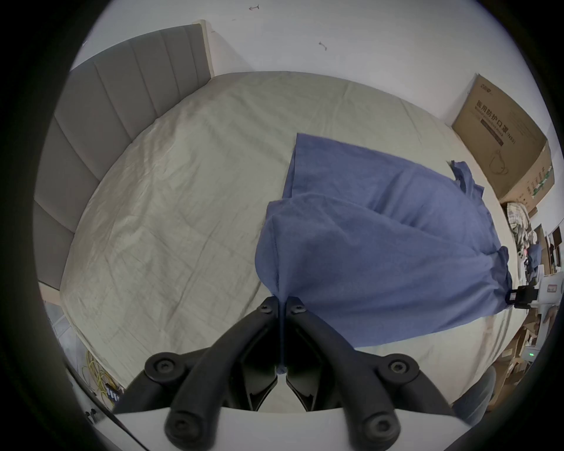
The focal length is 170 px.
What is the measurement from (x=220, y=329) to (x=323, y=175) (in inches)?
9.65

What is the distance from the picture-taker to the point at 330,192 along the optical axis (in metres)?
0.223

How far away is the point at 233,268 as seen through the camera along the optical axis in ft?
0.591

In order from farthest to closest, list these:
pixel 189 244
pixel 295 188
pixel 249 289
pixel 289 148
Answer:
pixel 289 148, pixel 295 188, pixel 189 244, pixel 249 289

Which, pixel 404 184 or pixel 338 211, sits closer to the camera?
pixel 338 211

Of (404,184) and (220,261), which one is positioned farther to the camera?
(404,184)

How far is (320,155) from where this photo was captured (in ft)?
0.860

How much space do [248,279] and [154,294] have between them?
12.9 centimetres

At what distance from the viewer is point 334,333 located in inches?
2.56

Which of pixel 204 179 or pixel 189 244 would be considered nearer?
pixel 189 244

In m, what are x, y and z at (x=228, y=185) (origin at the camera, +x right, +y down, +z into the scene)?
(-0.078, -0.059, 0.232)

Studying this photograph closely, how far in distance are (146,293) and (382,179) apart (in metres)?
0.392

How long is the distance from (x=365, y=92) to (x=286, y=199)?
0.691 meters

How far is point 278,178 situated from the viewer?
0.786 feet

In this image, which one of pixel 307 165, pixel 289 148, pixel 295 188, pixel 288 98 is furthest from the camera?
pixel 288 98

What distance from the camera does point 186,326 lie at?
0.147 m

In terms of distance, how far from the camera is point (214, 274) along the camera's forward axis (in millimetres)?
176

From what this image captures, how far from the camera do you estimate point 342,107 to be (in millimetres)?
379

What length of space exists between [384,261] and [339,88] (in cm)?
66.2

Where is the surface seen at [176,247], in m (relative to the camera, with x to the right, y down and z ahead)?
(-0.139, 0.027, 0.188)

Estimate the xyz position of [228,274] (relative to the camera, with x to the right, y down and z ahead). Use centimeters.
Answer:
(-6.1, 5.5, 17.7)

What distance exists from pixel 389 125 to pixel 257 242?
483mm

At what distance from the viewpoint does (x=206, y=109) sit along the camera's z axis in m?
0.366
